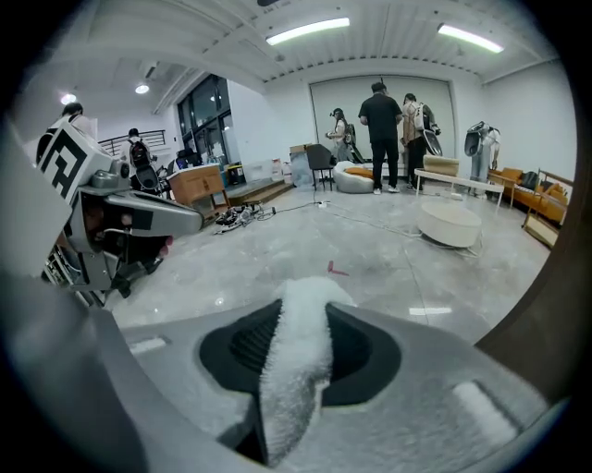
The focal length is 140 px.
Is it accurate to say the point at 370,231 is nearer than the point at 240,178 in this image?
Yes

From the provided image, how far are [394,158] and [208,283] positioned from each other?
259.3cm

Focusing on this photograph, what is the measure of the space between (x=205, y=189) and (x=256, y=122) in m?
3.018

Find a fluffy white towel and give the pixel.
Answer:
[296, 369]

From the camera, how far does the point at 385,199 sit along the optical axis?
5.313 ft

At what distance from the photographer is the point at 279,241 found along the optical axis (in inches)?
40.97

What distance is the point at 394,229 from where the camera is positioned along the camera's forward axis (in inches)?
36.79

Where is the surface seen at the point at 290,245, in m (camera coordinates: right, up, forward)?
(-0.054, -0.091, 0.965)

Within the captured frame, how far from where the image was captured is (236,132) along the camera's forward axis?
11.529 ft

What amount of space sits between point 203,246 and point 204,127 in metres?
5.716

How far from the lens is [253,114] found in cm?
311.2

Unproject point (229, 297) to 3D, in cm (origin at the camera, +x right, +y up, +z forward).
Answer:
(-33.6, -31.7, 61.0)

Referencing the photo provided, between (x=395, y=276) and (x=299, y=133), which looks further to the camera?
(x=299, y=133)

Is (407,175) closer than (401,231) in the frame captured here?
No

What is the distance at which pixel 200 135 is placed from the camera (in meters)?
4.283

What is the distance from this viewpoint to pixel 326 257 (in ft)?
2.600

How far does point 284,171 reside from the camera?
11.017 ft

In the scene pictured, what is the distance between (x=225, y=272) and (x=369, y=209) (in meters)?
1.421
